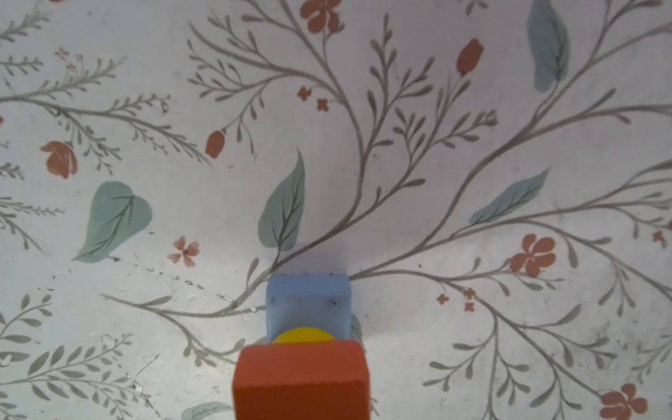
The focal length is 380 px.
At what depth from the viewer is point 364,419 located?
7.8 cm

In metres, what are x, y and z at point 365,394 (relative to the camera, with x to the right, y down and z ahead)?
(0.006, 0.036, 0.077)

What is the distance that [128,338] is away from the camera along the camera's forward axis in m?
0.14

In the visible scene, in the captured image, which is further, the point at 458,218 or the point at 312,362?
the point at 458,218

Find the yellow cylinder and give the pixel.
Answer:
(303,336)

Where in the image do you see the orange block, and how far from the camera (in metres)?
(300,387), 0.075 metres

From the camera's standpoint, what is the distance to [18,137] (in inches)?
4.65

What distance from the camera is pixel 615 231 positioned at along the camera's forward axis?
0.461 ft

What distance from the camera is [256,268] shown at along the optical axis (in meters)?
0.13

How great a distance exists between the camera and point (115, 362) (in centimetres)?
13.7

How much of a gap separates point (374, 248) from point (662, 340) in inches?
4.64

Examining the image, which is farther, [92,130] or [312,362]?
[92,130]

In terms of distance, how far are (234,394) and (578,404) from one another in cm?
14.9

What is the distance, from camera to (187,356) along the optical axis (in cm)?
13.9

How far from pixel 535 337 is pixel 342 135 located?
4.07 inches

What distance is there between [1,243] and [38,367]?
0.05m

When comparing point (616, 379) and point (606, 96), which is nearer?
point (606, 96)

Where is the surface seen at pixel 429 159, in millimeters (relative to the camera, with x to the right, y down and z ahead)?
(31, -15, 130)

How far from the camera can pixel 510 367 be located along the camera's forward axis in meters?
0.15
